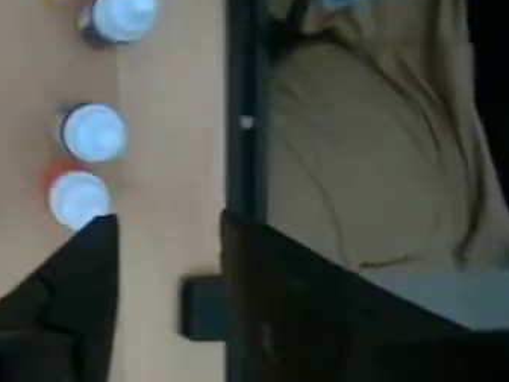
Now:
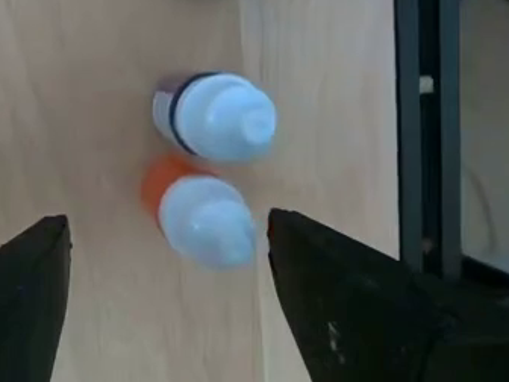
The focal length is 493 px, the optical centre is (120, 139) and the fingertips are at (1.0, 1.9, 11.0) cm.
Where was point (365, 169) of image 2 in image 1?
[199, 174]
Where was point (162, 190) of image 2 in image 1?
[52, 179]
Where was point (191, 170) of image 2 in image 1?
[73, 167]
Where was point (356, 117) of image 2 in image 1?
[195, 140]
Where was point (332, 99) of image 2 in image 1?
[173, 126]
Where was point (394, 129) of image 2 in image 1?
[222, 149]
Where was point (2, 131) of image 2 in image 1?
out of view
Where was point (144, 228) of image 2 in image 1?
[37, 205]
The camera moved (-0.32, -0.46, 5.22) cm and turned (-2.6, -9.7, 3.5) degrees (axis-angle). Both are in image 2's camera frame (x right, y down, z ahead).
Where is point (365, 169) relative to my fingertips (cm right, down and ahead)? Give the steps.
In image 1: (199, 174)
Lens distortion: small
With the camera's turn undone = (199, 174) rotated by (2.6, 9.7, -3.5) degrees = (289, 145)
Parallax in x = 289 - 365 = -76 px
Pixels from centre = 289 - 120 = 169 px
Depth = (focal length × move right - pixels from centre × move ahead) / parallax = (493 × (-0.32) - 169 × 5.22) / (-76) = (-157.76 - 882.18) / (-76) = -1039.94 / (-76) = 13.7 cm
Right of the camera = (x - centre x) × depth / focal length = (365 - 120) × 13.7 / 493 = 6.8 cm
Down from the camera = (y - centre y) × depth / focal length = (169 - 139) × 13.7 / 493 = 0.8 cm
Offset = (right, down, depth) - fingertips = (6.8, 0.8, 13.7) - (1.0, 1.9, 11.0) = (5.8, -1.1, 2.7) cm
If I closed now, would that point be between the fingertips? no
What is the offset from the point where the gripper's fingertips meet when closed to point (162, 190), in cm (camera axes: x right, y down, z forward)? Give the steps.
In image 1: (52, 179)
Lens distortion: small
With the camera's turn undone = (52, 179) rotated by (2.6, 9.7, -3.5) degrees = (138, 158)
Parallax in y = 158 - 190 = -32 px
Pixels from centre = 158 - 139 = 19 px
Depth = (focal length × move down - pixels from centre × move ahead) / parallax = (493 × (-0.46) - 19 × 5.22) / (-32) = (-226.78 - 99.18) / (-32) = -325.96 / (-32) = 10.2 cm
Right of the camera = (x - centre x) × depth / focal length = (162 - 120) × 10.2 / 493 = 0.9 cm
Down from the camera = (y - centre y) × depth / focal length = (190 - 139) × 10.2 / 493 = 1.1 cm
Offset = (right, down, depth) - fingertips = (0.9, 1.1, 10.2) - (1.0, 1.9, 11.0) = (-0.1, -0.8, -0.8) cm
If I closed now, would that point be between the fingertips? maybe
